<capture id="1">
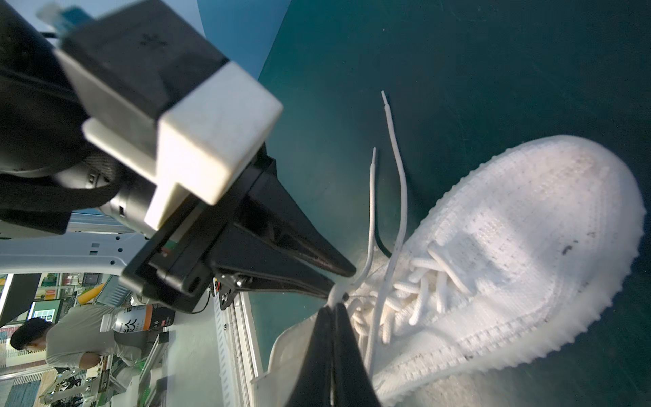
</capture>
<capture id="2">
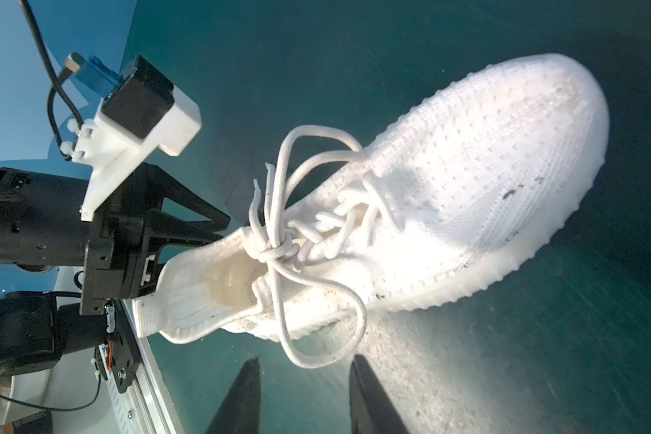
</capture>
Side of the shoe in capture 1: right.
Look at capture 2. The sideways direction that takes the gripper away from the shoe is left.
